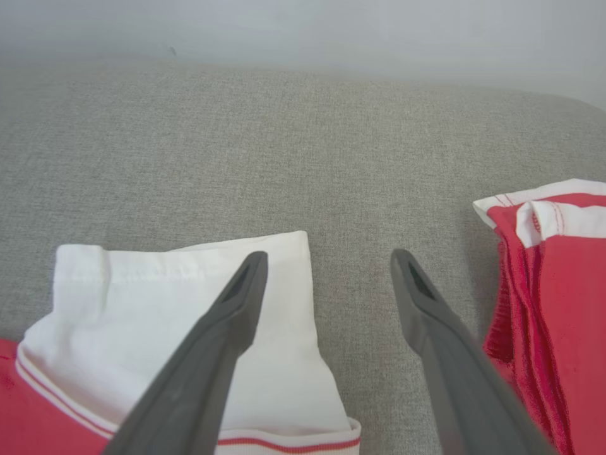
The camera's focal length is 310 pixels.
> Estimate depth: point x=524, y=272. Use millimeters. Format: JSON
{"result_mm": 136}
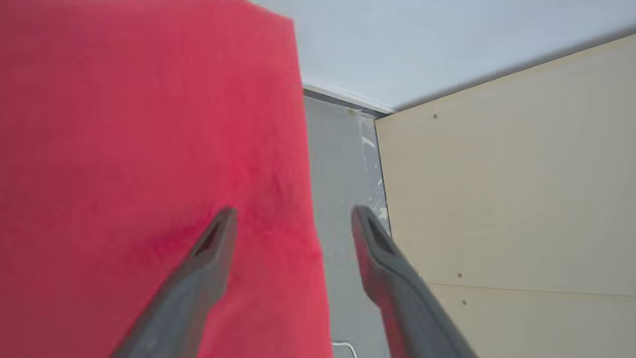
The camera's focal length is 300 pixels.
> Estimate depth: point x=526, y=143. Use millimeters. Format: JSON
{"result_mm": 663}
